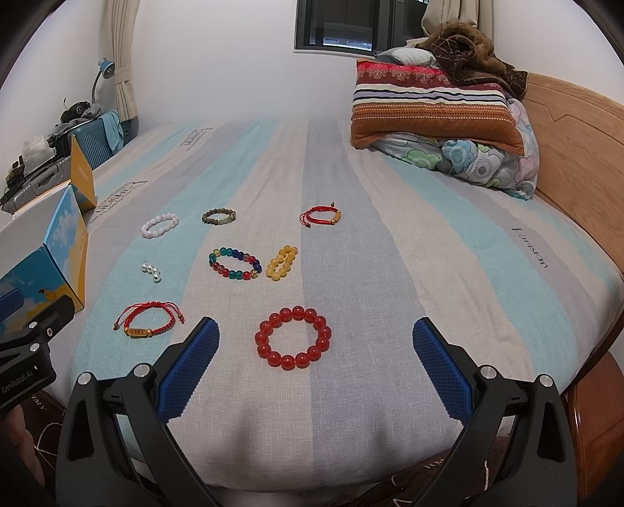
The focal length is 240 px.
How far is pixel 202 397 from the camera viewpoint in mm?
169

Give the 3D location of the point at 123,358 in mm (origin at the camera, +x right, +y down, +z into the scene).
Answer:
(-211, 113, 177)

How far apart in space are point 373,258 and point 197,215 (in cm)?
32.0

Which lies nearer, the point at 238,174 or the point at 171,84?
the point at 238,174

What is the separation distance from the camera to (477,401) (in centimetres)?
5.4

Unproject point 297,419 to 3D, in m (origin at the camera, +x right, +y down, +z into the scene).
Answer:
(-0.018, 0.139, 0.167)

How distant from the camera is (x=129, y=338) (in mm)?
197

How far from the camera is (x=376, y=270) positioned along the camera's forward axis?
1.033ft

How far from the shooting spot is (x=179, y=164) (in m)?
0.667

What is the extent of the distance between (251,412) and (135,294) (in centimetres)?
21.6

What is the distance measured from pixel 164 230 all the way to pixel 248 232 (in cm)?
15.5

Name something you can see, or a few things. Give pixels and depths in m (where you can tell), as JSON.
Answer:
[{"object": "gold bar", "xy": [138, 332], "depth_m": 0.203}, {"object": "red bead bracelet", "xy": [293, 342]}, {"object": "wooden headboard", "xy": [577, 164]}, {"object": "small red cord bracelet", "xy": [320, 215]}, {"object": "yellow bead bracelet", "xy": [281, 262]}, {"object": "multicolour bead bracelet", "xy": [234, 263]}]

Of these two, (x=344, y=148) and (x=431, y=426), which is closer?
(x=431, y=426)

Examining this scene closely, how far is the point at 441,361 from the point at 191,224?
41.1 centimetres

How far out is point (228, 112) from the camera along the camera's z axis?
3.500ft

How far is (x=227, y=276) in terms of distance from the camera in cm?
28.8

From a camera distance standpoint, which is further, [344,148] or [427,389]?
[344,148]

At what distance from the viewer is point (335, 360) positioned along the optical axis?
214 millimetres
